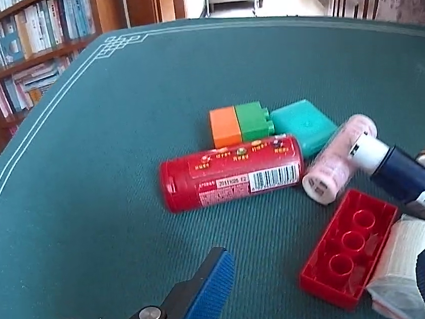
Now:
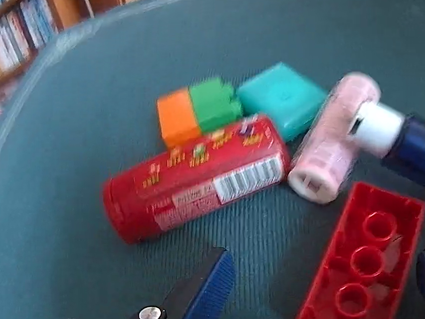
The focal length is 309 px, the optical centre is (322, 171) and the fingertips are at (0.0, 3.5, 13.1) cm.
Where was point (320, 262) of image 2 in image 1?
[318, 241]
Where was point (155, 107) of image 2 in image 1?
[206, 115]
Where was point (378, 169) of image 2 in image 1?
[367, 182]
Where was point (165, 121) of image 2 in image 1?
[215, 127]
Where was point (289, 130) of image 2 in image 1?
[307, 149]
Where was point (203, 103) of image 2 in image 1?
[246, 119]
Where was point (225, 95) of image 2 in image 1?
[263, 116]
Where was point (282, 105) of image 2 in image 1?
[305, 130]
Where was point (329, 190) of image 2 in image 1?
[330, 193]
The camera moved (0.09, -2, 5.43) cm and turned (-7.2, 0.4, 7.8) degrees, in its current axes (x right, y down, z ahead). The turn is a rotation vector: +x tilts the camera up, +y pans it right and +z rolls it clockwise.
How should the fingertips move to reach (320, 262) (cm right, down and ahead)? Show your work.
In image 1: (318, 241)
Lens distortion: small
Corrected for the turn = (318, 241) rotated by (7.2, -0.4, -7.8) degrees = (323, 201)
Shift in y = 201 − 262 = -61 px
Pixels from centre = 201 − 171 = 30 px
Depth = (focal length × move down − pixels from centre × move ahead) / shift = (309 × (-2) − 30 × 5.43) / (-61) = (-618 − 162.9) / (-61) = -780.9 / (-61) = 12.8 cm
Right of the camera = (x − centre x) × depth / focal length = (320 − 322) × 12.8 / 309 = -0.1 cm
Down from the camera = (y − centre y) × depth / focal length = (262 − 171) × 12.8 / 309 = 3.8 cm
Offset = (right, down, depth) − fingertips = (-0.1, 3.8, 12.8) − (0.0, 3.5, 13.1) = (-0.1, 0.3, -0.3) cm
Would the fingertips close on that exact spot? yes
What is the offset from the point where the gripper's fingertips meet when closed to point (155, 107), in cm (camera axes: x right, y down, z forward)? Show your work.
In image 1: (206, 115)
Lens distortion: too large to triangulate
Depth by eye ≈ 19.7 cm
Right of the camera ≈ -12.2 cm
Down from the camera ≈ -4.7 cm
Offset = (right, down, depth) − fingertips = (-12.2, -4.7, 19.7) − (0.0, 3.5, 13.1) = (-12.2, -8.2, 6.6) cm
Would the fingertips close on that exact spot? no
